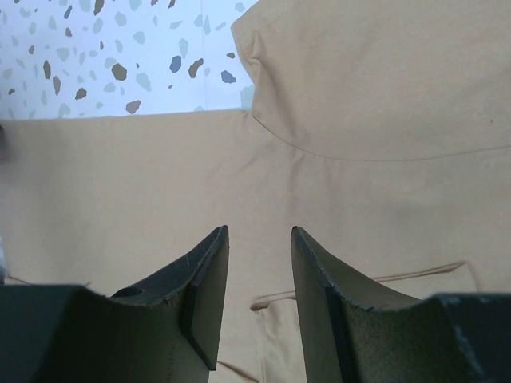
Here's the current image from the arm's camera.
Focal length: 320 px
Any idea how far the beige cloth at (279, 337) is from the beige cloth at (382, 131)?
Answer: roughly 20.0 cm
